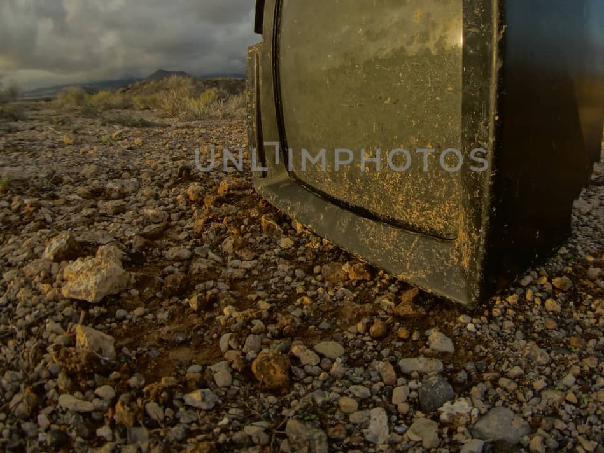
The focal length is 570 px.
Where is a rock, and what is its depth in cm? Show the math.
Position in the image: (95, 277)
Edge pixels: (61, 289), (121, 268)
Apparent size = √((121 − 61)² + (289 − 268)²) = 64 px
Real size ≈ 7.2 cm
Distance from the camera = focal length × real size ÷ apparent size = 570 × 7.2 ÷ 64 = 64.1 cm
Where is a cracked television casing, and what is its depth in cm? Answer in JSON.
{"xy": [435, 32], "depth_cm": 51.6}
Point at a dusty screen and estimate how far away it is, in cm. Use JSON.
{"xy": [379, 32], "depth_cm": 56.5}
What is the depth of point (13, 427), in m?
0.47
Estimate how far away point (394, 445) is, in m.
0.47
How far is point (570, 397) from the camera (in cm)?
51.4
